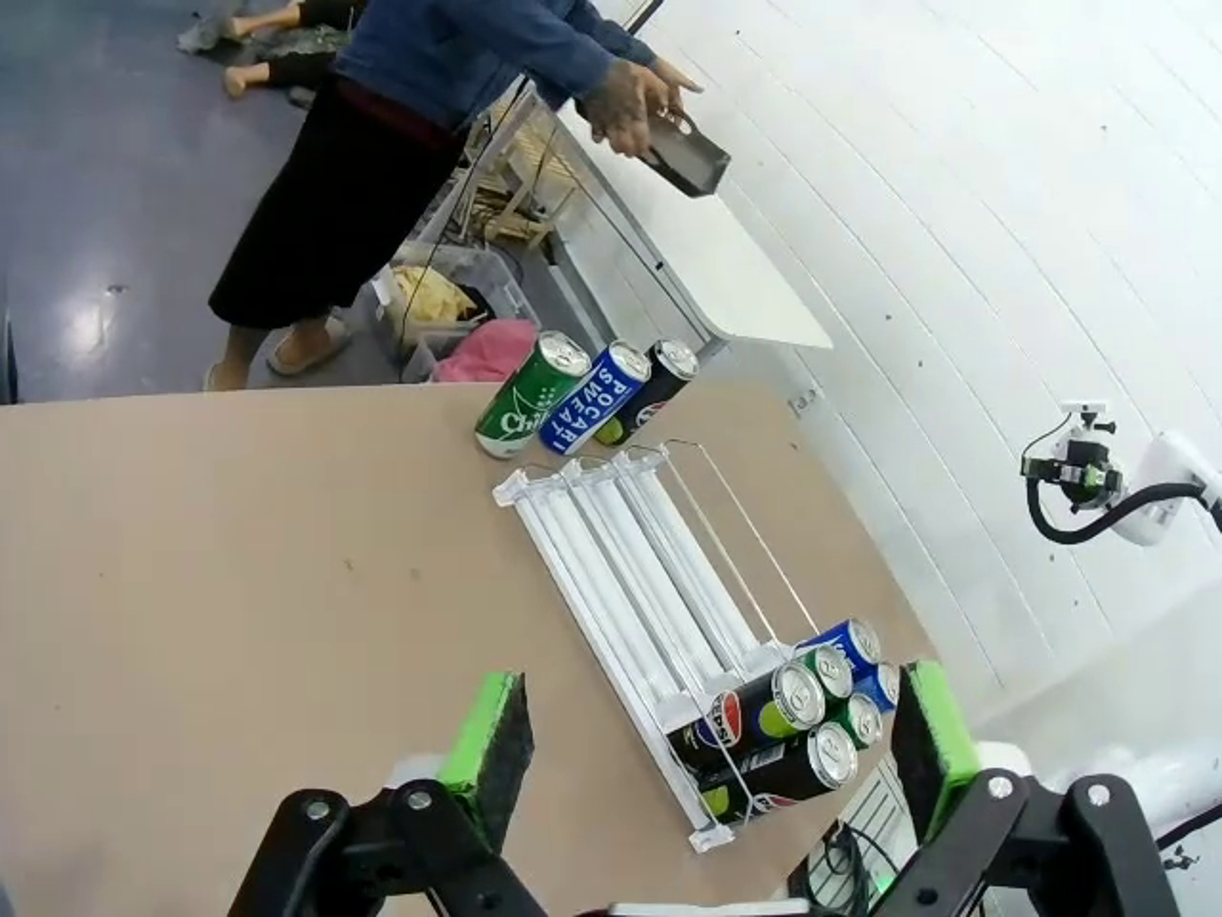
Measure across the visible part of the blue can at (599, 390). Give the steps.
Physical size: about 13.8 cm
Edge pixels: (546, 445), (639, 351)
Apparent size = sqrt((639 - 546)^2 + (445 - 351)^2) = 132 px
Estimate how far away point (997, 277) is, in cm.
170.2
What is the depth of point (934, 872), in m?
0.07
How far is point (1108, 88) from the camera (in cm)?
139.7
